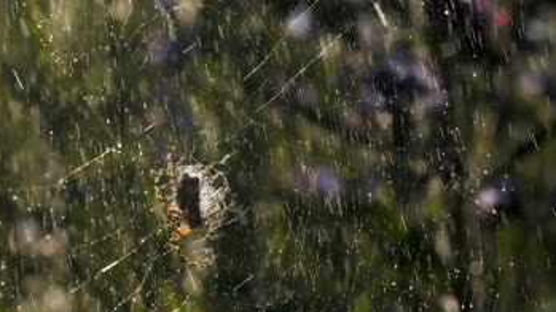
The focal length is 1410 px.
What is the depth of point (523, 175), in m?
0.389
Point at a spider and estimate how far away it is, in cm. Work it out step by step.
Pixel: (184, 207)
Edge pixels: (171, 152), (196, 266)
Apparent span = √((196 − 171)² + (266 − 152)²) = 117 px
True span ≈ 3.8 cm
Distance = focal length × true span ÷ apparent span = 1410 × 3.8 ÷ 117 = 45.8 cm
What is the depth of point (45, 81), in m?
0.433
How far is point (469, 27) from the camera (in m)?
0.392
